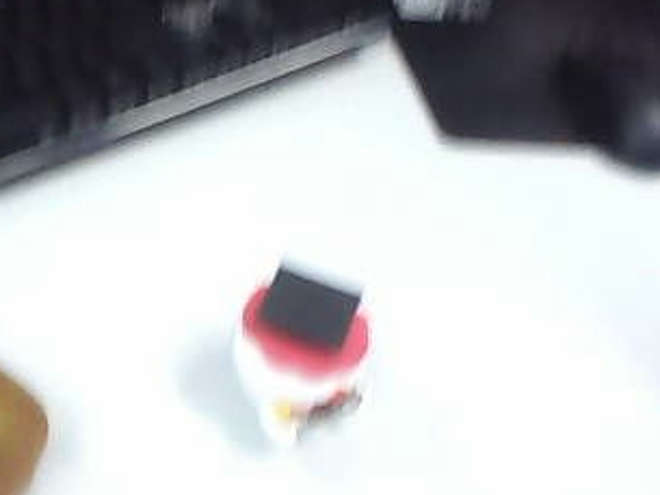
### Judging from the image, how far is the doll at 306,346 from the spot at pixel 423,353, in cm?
approx 10.0 centimeters

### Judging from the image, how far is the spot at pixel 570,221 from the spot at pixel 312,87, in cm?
approx 16.9 centimeters

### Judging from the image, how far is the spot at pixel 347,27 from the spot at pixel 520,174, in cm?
approx 13.6 centimeters

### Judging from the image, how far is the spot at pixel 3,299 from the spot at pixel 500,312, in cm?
approx 23.5 centimeters

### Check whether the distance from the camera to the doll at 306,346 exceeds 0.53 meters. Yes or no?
no

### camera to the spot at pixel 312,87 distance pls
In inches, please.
Depth: 23.5 inches.

